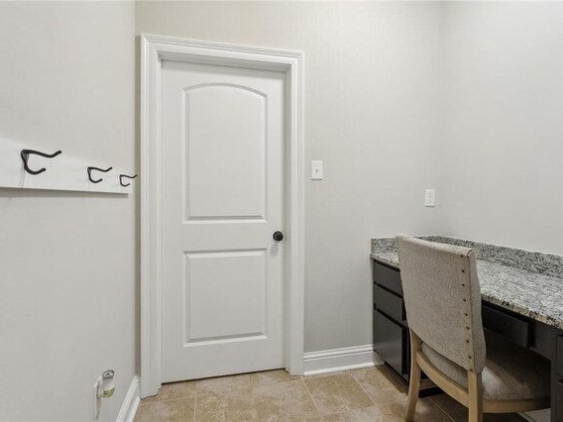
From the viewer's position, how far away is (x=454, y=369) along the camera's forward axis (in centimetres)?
113

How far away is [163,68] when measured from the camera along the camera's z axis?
171 cm

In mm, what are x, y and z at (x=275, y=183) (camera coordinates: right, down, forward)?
(-42, -176, 1869)

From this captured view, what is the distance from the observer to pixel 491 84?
1733 mm

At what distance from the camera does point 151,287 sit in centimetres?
166

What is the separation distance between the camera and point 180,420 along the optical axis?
4.83ft

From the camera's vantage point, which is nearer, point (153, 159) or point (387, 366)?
point (153, 159)

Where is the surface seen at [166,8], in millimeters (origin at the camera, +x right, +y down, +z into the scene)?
(-654, -1148, 1643)

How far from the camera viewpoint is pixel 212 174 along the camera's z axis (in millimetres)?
1778

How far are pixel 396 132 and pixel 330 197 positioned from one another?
0.67 metres

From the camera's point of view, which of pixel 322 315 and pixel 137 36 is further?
pixel 322 315

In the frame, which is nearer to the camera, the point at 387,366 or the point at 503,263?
the point at 503,263

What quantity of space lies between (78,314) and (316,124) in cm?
156

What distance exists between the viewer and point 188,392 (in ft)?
5.52

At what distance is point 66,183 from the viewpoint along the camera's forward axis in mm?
781

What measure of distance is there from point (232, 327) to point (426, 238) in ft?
4.79

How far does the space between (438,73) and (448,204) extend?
3.07 ft

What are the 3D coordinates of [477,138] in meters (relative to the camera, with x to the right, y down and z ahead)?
(1.23, -0.46, 1.82)

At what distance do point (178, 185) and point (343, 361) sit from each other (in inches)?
61.0

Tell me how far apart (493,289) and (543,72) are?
1134 mm

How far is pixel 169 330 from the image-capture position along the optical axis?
1.75m
